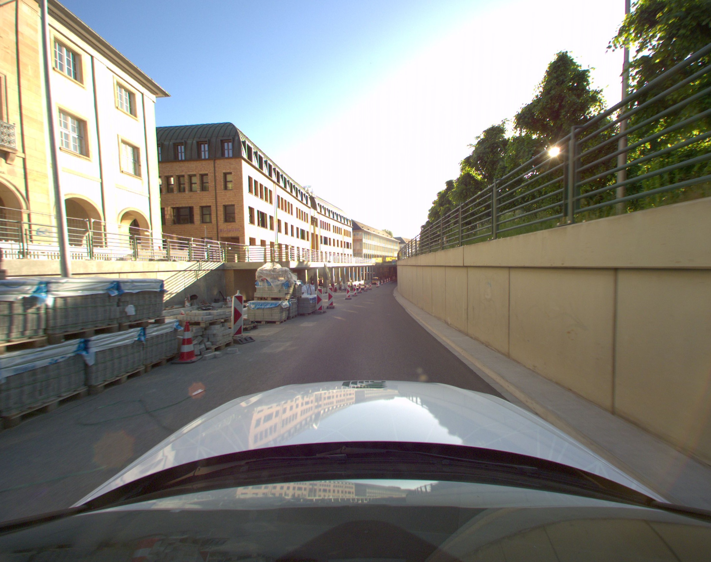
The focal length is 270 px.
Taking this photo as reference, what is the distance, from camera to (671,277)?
2.18 metres

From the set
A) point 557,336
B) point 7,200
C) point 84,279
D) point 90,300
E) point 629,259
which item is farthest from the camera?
point 7,200

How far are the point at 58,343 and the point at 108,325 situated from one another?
651 millimetres

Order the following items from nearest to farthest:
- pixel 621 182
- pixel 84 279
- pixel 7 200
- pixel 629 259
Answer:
pixel 629 259 < pixel 621 182 < pixel 84 279 < pixel 7 200

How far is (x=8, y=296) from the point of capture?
115 inches

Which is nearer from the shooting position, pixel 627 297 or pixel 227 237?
pixel 627 297

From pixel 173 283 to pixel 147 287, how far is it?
12.5 metres

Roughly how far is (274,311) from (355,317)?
133 inches

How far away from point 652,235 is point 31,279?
22.2ft

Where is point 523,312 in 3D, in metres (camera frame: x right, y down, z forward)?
(2.61, 0.53, 4.27)

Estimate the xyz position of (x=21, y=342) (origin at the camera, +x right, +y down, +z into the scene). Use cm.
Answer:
(-391, 72, 307)

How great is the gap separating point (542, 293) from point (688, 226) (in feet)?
6.29

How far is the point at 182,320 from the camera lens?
5578 mm

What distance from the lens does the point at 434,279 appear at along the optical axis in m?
10.2

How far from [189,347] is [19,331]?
2359 millimetres

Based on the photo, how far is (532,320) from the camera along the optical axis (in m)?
4.04

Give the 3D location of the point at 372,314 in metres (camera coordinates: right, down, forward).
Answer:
(0.56, 1.58, 12.32)

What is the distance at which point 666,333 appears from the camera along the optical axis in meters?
2.22

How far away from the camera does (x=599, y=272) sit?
112 inches

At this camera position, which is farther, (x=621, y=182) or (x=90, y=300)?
(x=90, y=300)

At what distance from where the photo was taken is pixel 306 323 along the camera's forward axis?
31.5 ft

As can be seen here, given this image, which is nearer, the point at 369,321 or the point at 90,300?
the point at 90,300

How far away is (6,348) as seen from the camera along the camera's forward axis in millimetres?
2900
